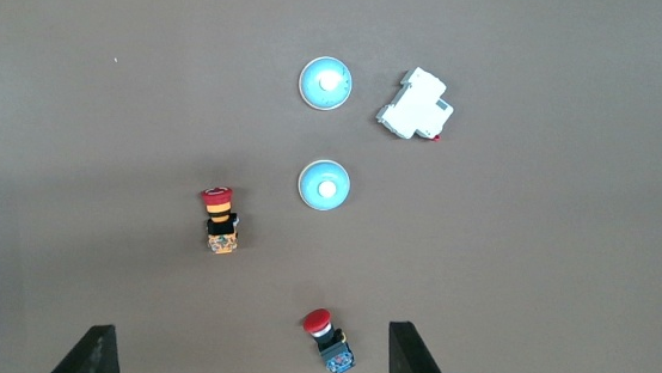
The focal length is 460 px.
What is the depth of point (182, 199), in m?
0.583
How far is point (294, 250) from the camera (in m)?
0.595
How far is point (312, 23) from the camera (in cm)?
56.7
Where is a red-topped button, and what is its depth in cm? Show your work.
Location: (319, 319)
Edges: (303, 327), (330, 314)
Size in pixels = sqrt((330 - 303)**2 + (327 - 314)**2) = 30 px
Actual size ~ 3.8 cm
Depth = focal length * actual size / size in pixels = 460 * 3.8 / 30 = 58.3 cm
